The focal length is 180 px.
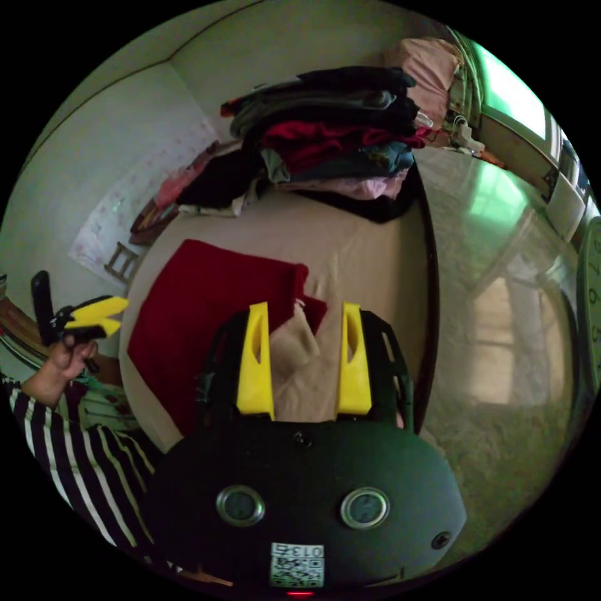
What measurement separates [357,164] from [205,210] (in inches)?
21.04

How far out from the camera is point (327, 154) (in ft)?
0.836

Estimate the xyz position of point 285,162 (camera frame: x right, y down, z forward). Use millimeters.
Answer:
(-34, -283, 280)

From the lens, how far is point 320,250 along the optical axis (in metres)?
0.325

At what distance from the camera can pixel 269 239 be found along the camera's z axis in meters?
0.381

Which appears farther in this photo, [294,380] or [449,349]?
[294,380]

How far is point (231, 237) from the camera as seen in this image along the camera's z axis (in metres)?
0.433

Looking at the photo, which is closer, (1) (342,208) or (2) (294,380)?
(2) (294,380)

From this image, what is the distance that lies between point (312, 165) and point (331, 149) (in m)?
0.053

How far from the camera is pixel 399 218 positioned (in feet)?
1.006

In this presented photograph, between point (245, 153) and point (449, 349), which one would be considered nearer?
point (449, 349)

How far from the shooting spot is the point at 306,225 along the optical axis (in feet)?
1.200

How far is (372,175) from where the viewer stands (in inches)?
11.68

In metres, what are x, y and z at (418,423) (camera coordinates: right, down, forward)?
(0.120, 0.121, 0.137)

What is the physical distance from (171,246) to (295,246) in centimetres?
56.0

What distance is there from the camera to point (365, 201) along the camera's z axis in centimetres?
31.3

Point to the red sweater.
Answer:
(207, 312)

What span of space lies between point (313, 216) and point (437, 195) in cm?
27.0
